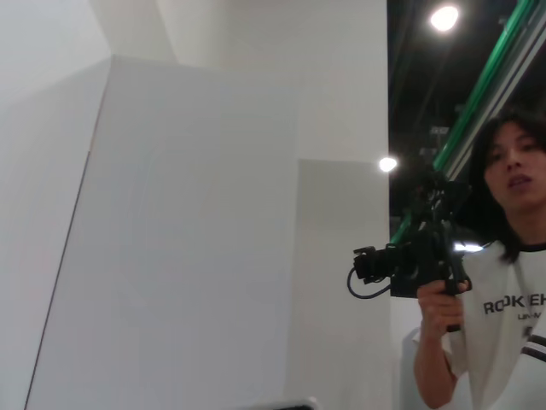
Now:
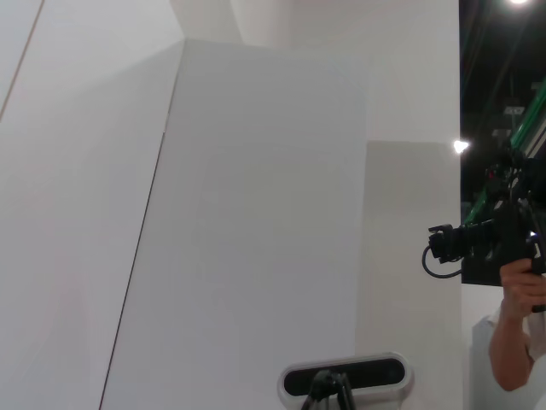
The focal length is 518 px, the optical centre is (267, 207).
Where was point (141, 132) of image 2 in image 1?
[62, 153]
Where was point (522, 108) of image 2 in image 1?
[447, 129]
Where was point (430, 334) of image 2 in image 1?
[360, 350]
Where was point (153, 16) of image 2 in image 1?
[78, 33]
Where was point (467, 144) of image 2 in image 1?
[395, 162]
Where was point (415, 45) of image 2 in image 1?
[346, 67]
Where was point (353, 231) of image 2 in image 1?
[283, 254]
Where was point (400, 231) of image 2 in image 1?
[332, 248]
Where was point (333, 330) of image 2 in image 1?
[262, 357]
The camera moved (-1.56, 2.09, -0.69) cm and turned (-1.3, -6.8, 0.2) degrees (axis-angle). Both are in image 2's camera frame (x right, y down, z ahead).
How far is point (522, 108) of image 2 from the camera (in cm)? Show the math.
Match in image 1: (447, 129)
Lens distortion: small
With the camera's turn undone = (447, 129) rotated by (1.3, 6.8, -0.2) degrees = (520, 112)
Parallax in y = 112 - 108 = 4 px, too small to triangulate
Depth by eye: about 423.2 cm
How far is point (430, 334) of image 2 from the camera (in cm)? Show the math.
Match in image 1: (360, 350)
Lens distortion: small
With the camera's turn undone = (360, 350) rotated by (1.3, 6.8, -0.2) degrees = (425, 341)
Parallax in y = 341 - 334 = 7 px, too small to triangulate
Depth by eye: about 168.8 cm
